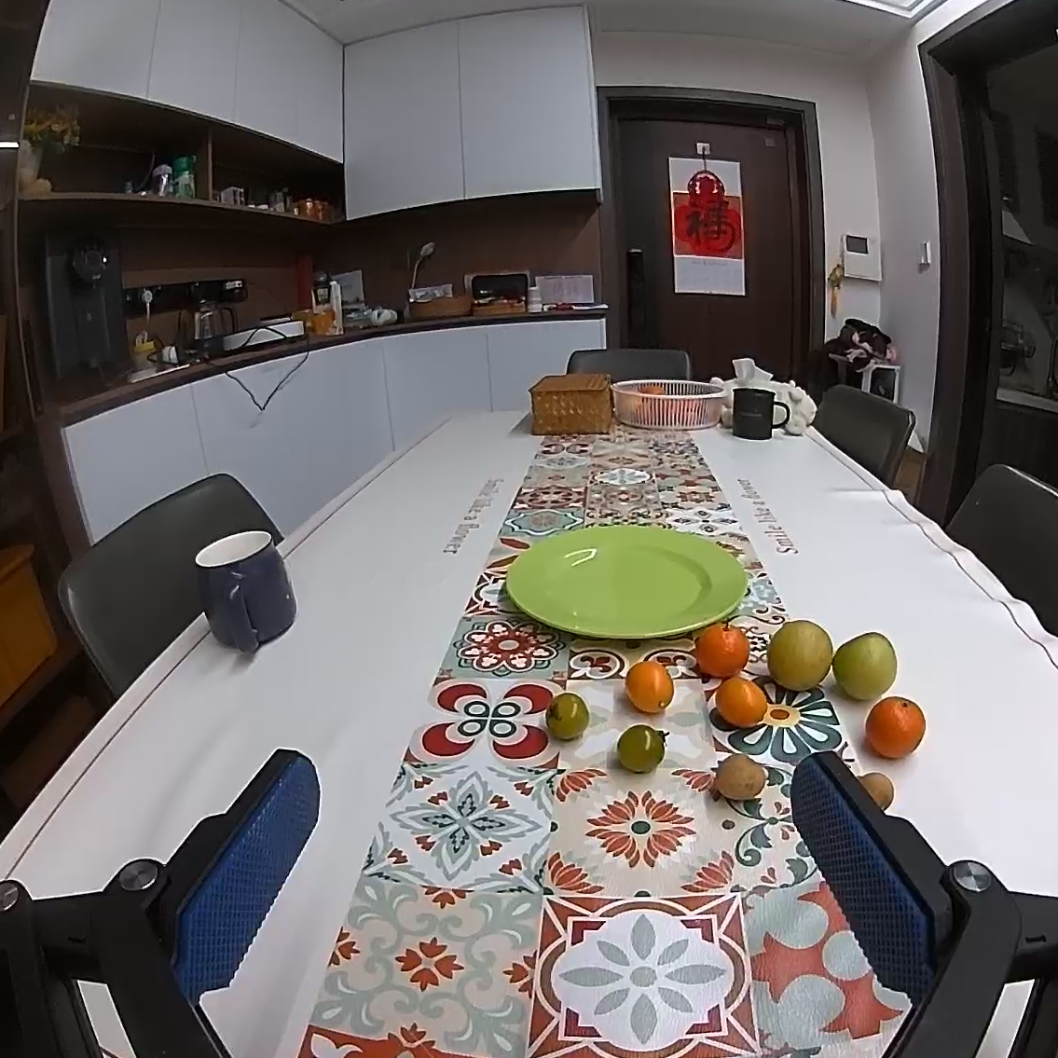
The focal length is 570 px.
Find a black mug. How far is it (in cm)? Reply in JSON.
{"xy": [758, 412], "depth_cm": 105.5}
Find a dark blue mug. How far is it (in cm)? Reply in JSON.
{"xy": [245, 589], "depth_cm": 44.9}
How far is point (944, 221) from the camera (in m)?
1.37
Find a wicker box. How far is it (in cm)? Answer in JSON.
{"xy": [571, 405], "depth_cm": 111.3}
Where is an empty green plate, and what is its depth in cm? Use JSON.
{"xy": [625, 582], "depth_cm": 54.3}
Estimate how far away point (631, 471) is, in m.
0.88
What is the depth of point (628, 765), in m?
0.33
